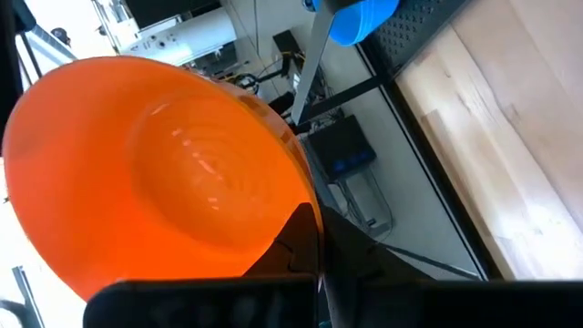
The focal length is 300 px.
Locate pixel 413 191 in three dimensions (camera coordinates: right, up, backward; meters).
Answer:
(0.951, -0.200, -2.351)

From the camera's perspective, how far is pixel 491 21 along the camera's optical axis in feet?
0.799

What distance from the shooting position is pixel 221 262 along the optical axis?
146 mm

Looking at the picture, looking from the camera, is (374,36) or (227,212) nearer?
(227,212)

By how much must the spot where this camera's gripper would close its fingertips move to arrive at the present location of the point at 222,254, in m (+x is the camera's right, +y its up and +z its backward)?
(-0.046, -0.025, -0.037)

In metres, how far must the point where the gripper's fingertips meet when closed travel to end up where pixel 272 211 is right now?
0.031

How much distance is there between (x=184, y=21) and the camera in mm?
5175

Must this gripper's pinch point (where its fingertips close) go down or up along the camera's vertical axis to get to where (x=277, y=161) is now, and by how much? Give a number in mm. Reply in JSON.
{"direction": "up", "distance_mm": 21}

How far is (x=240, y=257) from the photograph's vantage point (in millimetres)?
144

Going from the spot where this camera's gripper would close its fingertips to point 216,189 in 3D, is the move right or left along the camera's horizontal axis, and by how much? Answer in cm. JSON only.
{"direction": "left", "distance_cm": 4.7}

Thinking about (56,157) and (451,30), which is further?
(451,30)

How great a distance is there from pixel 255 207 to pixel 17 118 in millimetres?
94

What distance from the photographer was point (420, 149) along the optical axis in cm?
39.7

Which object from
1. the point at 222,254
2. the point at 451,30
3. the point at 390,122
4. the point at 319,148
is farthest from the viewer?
the point at 319,148

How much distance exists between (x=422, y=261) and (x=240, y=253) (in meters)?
3.056

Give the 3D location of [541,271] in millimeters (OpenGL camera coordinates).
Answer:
(269, -114, -317)

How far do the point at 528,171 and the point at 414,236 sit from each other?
8.823 feet

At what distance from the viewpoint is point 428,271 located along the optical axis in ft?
9.097

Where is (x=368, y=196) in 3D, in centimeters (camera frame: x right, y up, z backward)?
(84.1, -33.5, -333.6)

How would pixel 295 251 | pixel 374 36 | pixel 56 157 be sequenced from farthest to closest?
pixel 374 36, pixel 56 157, pixel 295 251

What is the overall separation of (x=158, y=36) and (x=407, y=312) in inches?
240.01

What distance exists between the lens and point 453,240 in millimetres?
2119

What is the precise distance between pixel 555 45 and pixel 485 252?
0.274 metres

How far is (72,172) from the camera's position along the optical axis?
126 millimetres

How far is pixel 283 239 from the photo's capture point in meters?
0.078

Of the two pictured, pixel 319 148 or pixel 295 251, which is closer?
pixel 295 251

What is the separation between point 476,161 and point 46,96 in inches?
14.78
